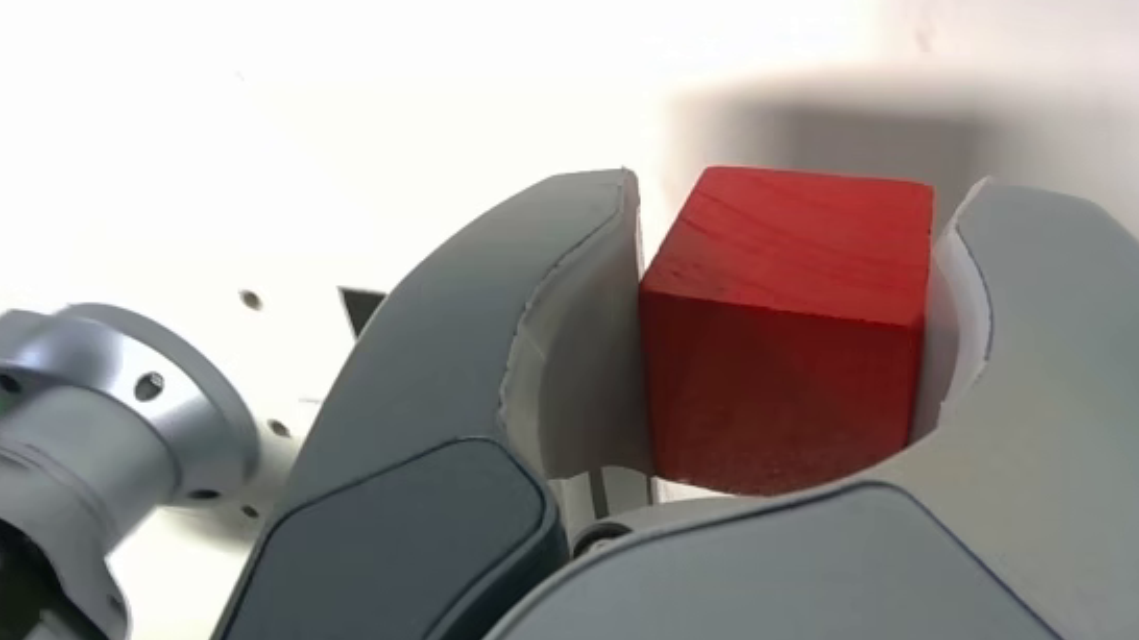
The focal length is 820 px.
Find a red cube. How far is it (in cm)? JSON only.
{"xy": [787, 282], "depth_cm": 10.9}
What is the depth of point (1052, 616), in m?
0.052
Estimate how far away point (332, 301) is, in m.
0.285
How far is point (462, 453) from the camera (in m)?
0.074
